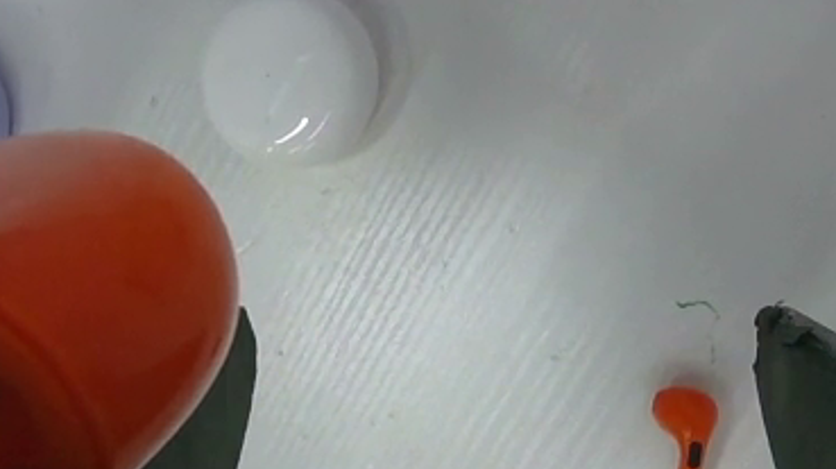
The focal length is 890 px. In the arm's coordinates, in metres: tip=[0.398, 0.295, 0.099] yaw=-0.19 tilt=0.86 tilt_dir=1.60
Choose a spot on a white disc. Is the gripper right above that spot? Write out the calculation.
White disc: at (291, 69)
Where the gripper would land: (584, 270)
Gap right in the image ≈ -0.074 m
Gap up in the image ≈ 0.052 m
Image right, in the arm's axes = (cos(yaw), sin(yaw)) = (cos(-0.19), sin(-0.19)) = (0.982, -0.189)
Image up, in the arm's axes = (-sin(yaw), cos(yaw)) = (0.189, 0.982)
Move = gap right × image right + gap up × image up = -0.074 × (0.982, -0.189) + 0.052 × (0.189, 0.982) = (-0.063, 0.065) m
Target = tip + move = (0.398, 0.295) + (-0.063, 0.065) = (0.335, 0.360) m
Distance to move = √((-0.063)² + 0.065²) = 0.091 m
Lined up (within 0.02 m)? 0.091 ≥ 0.02, so no
